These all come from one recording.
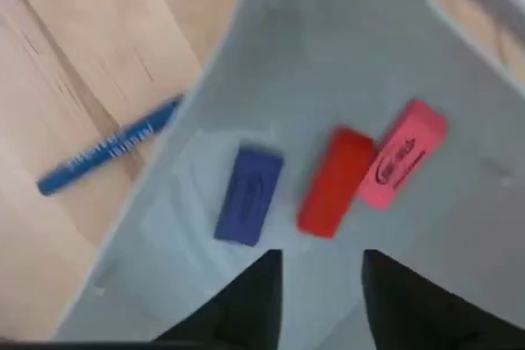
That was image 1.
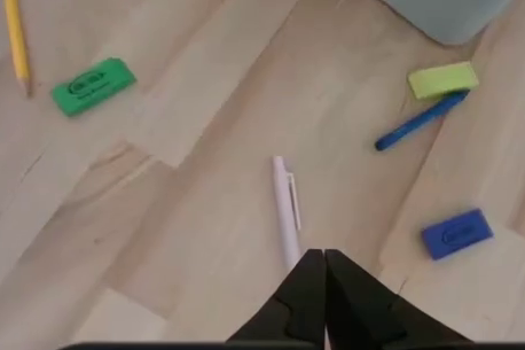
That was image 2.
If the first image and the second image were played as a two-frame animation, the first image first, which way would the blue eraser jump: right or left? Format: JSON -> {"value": "right"}
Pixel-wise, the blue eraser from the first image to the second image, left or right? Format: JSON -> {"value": "right"}
